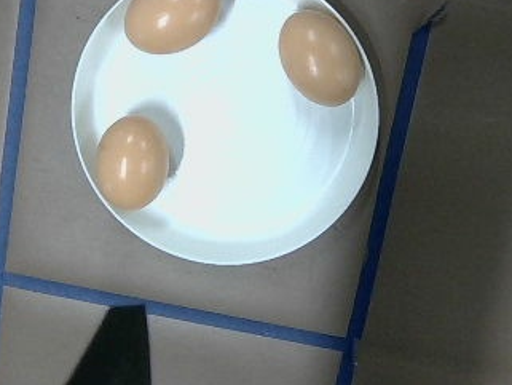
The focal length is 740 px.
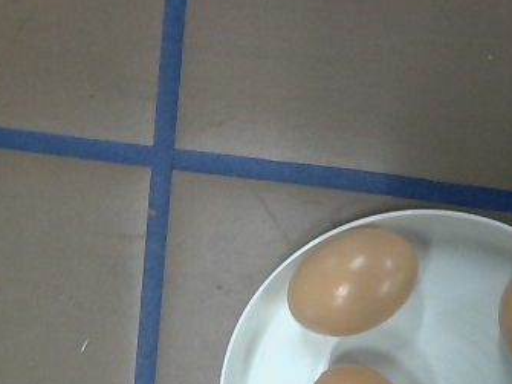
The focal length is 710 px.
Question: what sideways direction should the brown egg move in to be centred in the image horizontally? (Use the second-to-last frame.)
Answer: right

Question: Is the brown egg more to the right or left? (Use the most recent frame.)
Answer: right

